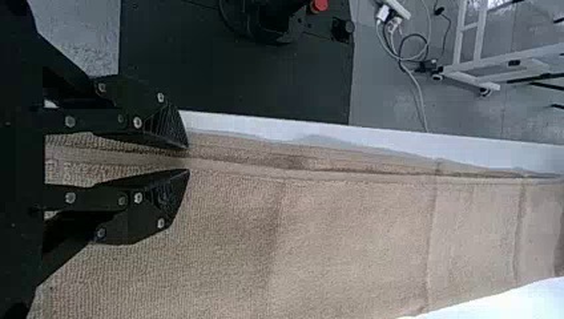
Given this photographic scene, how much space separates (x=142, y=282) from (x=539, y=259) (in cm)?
58.1

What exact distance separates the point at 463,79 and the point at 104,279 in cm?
173.1

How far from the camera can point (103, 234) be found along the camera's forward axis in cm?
12.8

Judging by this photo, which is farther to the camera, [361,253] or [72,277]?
[361,253]

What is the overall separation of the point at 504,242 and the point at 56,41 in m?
1.09

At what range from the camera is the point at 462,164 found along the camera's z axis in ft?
1.17

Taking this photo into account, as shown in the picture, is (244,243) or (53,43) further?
(53,43)

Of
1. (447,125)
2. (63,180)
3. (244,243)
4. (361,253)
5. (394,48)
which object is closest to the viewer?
(63,180)

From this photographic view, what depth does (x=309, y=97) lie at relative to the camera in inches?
30.50

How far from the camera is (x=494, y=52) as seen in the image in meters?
1.73

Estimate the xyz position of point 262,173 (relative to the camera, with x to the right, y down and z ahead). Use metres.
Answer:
(-0.019, 0.012, 0.235)

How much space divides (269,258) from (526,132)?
2.36 metres

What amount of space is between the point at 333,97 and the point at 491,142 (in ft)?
1.56

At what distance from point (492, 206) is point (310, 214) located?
0.30 metres

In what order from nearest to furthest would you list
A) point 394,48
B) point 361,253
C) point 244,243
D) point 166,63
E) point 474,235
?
point 244,243 → point 361,253 → point 474,235 → point 166,63 → point 394,48

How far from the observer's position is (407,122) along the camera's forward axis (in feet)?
4.65

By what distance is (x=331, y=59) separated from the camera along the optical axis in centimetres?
80.0

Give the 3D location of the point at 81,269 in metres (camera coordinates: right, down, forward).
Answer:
(-0.130, 0.070, 0.181)

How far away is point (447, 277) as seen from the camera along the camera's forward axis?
35.6cm

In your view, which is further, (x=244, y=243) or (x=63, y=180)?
(x=244, y=243)

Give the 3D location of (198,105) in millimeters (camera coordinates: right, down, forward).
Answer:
(-197, -119, 650)

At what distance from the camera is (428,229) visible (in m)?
0.34

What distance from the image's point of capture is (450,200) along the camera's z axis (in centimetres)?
35.0
